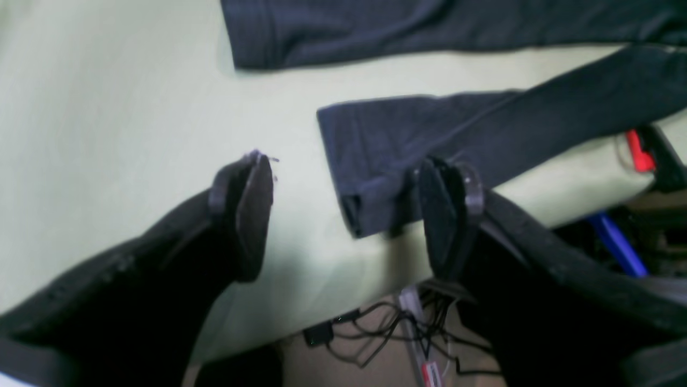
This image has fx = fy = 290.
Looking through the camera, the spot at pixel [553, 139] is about 16.5 cm away.
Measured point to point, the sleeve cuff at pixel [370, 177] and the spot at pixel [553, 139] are 10.9 cm apart.
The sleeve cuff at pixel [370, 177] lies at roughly 14.8 cm from the camera.
